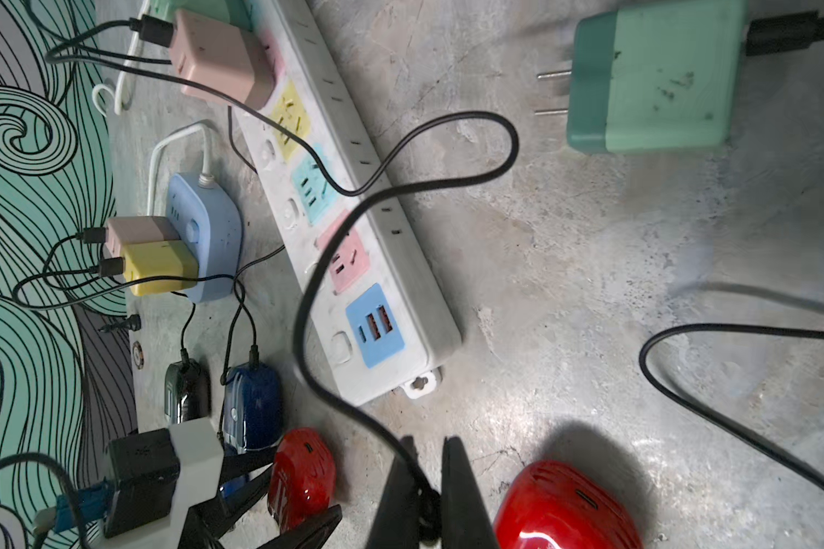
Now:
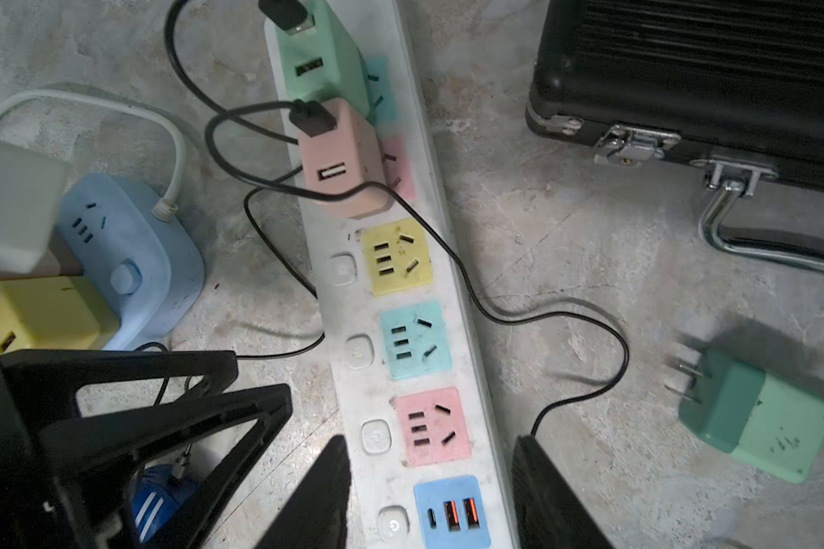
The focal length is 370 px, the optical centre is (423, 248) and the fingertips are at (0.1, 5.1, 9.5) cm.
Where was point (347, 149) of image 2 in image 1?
[185, 40]
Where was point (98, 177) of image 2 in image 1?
[173, 176]
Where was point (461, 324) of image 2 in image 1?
[336, 152]
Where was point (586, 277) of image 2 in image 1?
[453, 53]
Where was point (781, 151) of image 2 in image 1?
out of view
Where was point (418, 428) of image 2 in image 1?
[335, 258]
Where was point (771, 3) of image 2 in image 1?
out of view
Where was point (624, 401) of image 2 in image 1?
[526, 164]
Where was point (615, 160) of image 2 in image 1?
out of view
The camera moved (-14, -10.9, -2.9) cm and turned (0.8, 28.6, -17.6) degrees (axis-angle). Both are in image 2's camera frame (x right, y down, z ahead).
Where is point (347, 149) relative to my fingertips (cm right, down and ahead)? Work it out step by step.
Match in image 1: (185, 40)
Lens distortion: small
Corrected for the turn = (185, 40) rotated by (-0.8, -28.6, 17.6) degrees = (-78, -216)
Shift in x = -78 - 347 = -425 px
Pixels from centre = -78 - 423 = -501 px
Depth = (focal length * move right - pixels from centre * move ahead) / shift = (370 * (-14) - (-501) * (-2.9)) / (-425) = (-5180 - 1452.9) / (-425) = -6632.9 / (-425) = 15.6 cm
Right of the camera: about -3.3 cm
Down from the camera: about -3.9 cm
From the fingertips = (right, down, depth) - fingertips = (-3.3, -3.9, 15.6) - (0.1, 5.1, 9.5) = (-3.4, -9.0, 6.1) cm
Between the fingers? no
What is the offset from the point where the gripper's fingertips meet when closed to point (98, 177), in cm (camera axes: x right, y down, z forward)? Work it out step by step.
Match in image 1: (173, 176)
Lens distortion: small
Corrected for the turn = (173, 176) rotated by (-0.8, -28.6, 17.6) degrees = (-203, -36)
Shift in x = -203 - 98 = -301 px
Pixels from centre = -203 - 423 = -626 px
Depth = (focal length * move right - pixels from centre * move ahead) / shift = (370 * (-14) - (-626) * (-2.9)) / (-301) = (-5180 - 1815.4) / (-301) = -6995.4 / (-301) = 23.2 cm
Right of the camera: about -20.6 cm
Down from the camera: about -4.2 cm
From the fingertips = (right, down, depth) - fingertips = (-20.6, -4.2, 23.2) - (0.1, 5.1, 9.5) = (-20.7, -9.3, 13.7) cm
Between the fingers? no
